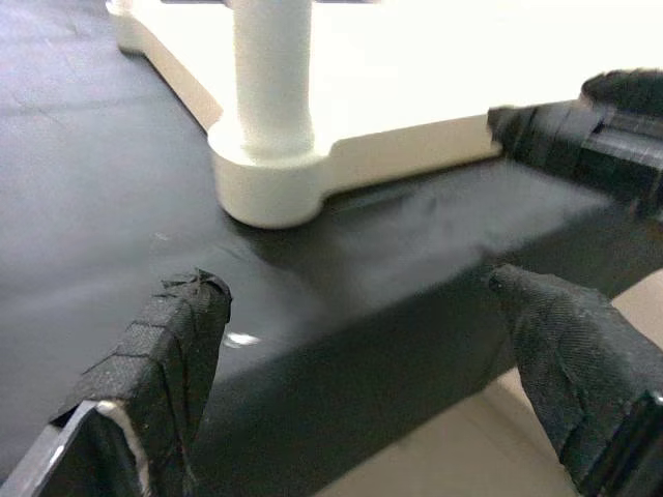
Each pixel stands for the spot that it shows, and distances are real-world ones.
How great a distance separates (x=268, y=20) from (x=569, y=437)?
0.501 feet

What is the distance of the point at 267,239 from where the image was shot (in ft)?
0.645

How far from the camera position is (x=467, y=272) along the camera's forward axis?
0.194m

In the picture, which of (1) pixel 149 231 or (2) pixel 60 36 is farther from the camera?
(2) pixel 60 36

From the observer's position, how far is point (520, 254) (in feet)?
0.704

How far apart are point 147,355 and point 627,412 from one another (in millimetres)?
72

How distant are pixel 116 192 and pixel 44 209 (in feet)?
0.108

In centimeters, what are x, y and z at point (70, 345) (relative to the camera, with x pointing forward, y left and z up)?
(14.4, 9.0, -3.2)

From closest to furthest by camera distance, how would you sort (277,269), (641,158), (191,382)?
(191,382)
(641,158)
(277,269)

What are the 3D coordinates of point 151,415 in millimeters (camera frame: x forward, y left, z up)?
(64, 28, -25)

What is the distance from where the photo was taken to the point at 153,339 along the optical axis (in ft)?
0.227

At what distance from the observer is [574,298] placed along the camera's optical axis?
7.8 centimetres

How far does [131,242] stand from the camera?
18.7 centimetres

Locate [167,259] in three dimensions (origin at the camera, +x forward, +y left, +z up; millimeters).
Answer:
(181, 71, -4)

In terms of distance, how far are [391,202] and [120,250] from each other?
0.136 meters

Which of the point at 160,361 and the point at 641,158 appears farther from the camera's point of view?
the point at 641,158

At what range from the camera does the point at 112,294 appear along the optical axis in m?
0.163

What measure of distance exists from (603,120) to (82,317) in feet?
0.661

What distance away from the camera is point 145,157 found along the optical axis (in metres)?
0.245

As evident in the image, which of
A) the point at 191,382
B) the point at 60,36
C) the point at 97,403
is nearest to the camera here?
the point at 97,403

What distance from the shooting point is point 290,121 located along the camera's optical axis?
6.97 inches

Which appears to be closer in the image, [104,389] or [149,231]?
[104,389]
